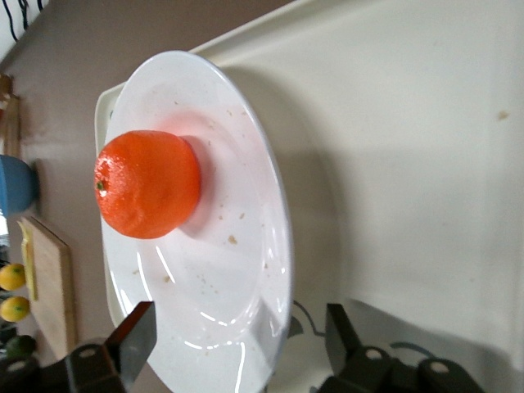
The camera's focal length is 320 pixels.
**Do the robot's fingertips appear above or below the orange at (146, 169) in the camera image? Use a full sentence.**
The robot's fingertips appear below the orange at (146, 169) in the camera image.

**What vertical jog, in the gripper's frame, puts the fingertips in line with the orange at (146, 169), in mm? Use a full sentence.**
The up/down move of the end effector in its own frame that lines it up with the orange at (146, 169) is 73 millimeters up.

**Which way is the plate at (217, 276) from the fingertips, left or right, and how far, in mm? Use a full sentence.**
Measured left/right from the fingertips, the plate at (217, 276) sits 20 millimeters to the left.

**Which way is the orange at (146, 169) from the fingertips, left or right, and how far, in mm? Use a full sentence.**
Measured left/right from the fingertips, the orange at (146, 169) sits 58 millimeters to the left.

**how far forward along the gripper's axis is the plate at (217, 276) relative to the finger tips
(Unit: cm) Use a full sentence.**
The fingertips would draw level with the plate at (217, 276) after a forward move of 4.8 centimeters.

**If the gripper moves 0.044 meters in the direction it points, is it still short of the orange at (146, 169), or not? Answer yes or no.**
no

